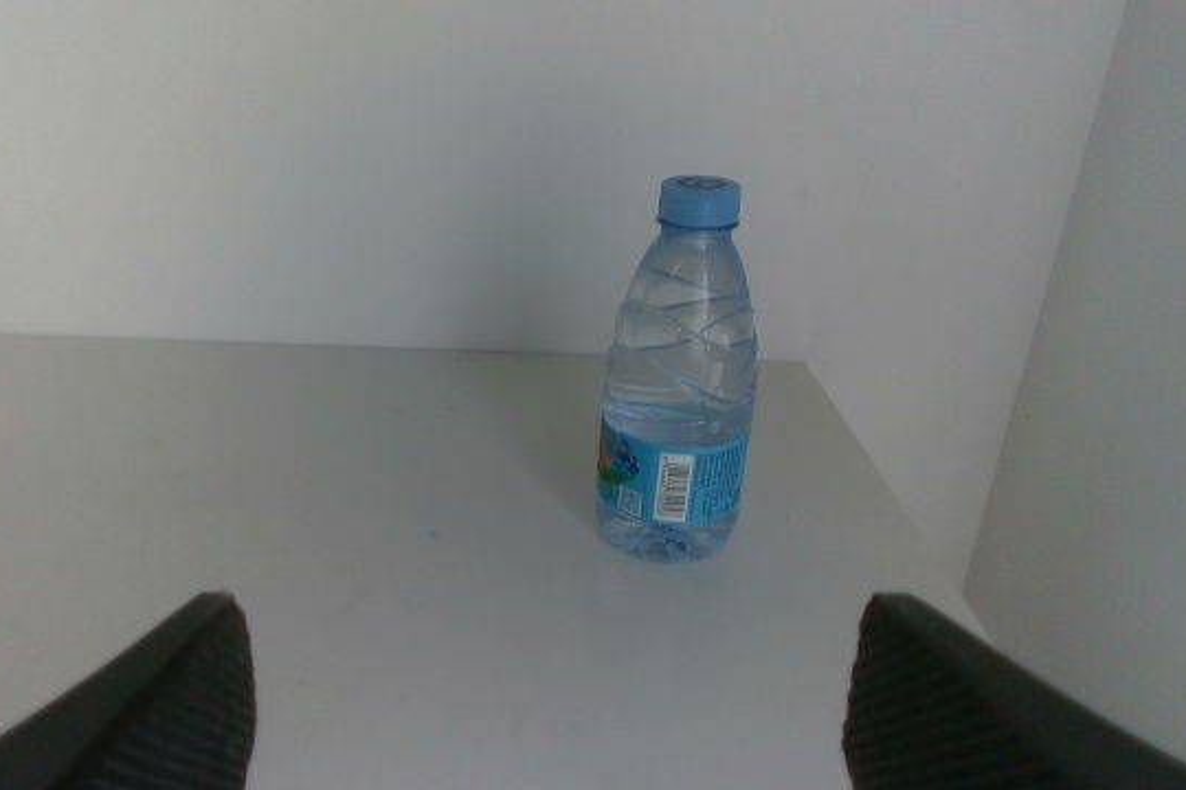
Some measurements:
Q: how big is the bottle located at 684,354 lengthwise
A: 6.6 in
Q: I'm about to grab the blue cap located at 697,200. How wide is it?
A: 1.2 in
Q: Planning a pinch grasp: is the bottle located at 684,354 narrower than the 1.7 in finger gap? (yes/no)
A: no
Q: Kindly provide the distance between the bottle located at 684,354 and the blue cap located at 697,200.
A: 2.4 in
